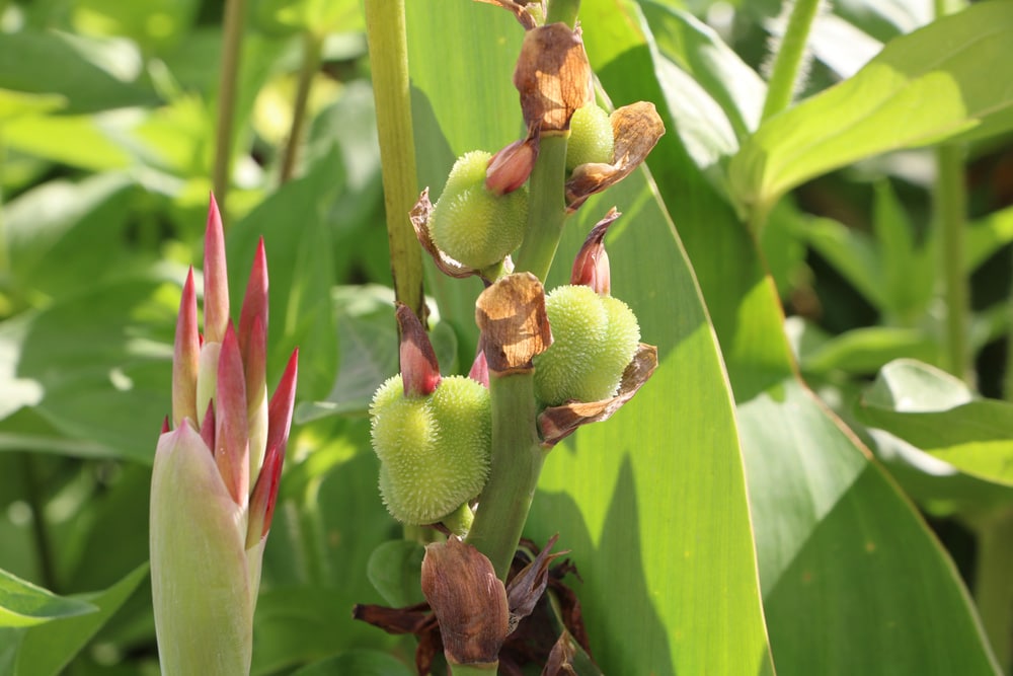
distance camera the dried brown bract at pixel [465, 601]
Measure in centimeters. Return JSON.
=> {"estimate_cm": 30.3}
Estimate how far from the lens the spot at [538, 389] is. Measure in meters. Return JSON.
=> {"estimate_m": 0.309}
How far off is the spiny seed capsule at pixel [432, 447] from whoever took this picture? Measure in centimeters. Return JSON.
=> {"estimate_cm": 30.5}
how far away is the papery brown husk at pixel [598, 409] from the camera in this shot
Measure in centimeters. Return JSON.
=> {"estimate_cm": 29.6}
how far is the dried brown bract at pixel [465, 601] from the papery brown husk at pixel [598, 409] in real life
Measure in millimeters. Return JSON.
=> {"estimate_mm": 43}
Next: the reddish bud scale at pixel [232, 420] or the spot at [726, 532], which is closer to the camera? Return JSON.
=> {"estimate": "reddish bud scale at pixel [232, 420]"}
